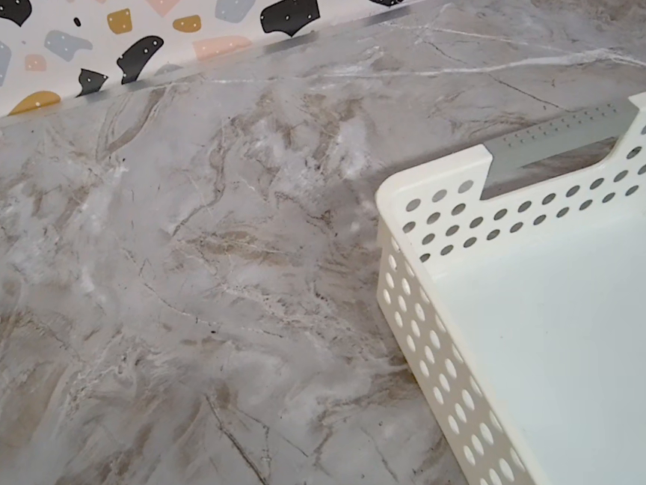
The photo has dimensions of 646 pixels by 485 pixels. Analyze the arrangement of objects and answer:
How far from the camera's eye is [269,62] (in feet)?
1.516

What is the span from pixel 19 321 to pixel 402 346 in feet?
0.805

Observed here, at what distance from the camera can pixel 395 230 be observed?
0.806ft

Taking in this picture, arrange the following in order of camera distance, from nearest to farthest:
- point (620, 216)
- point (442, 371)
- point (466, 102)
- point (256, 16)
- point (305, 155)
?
point (442, 371), point (620, 216), point (305, 155), point (466, 102), point (256, 16)

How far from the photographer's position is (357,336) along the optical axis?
0.307 m

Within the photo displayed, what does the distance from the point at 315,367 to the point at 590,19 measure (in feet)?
1.244

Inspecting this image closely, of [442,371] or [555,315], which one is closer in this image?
[442,371]

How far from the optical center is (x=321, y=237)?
0.350 meters

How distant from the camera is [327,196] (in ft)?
1.218

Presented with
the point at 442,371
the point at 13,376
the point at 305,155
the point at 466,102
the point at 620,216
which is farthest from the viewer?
the point at 466,102

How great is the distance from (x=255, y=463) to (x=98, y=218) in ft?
0.680

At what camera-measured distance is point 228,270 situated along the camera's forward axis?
13.02 inches

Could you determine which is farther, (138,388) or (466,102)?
(466,102)

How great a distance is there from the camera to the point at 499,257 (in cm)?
33.5

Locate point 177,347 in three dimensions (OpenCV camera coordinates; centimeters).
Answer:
(-9.1, 6.2, 29.6)

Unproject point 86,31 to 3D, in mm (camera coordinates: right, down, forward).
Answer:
(-211, -174, 431)

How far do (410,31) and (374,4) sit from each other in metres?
0.070

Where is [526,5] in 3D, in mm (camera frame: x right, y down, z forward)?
(169, -188, 504)

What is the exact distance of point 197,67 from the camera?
1.543ft

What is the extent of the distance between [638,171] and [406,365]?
0.169 m

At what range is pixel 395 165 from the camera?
389 millimetres

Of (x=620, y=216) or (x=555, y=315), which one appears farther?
(x=620, y=216)

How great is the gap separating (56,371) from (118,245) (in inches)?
3.77
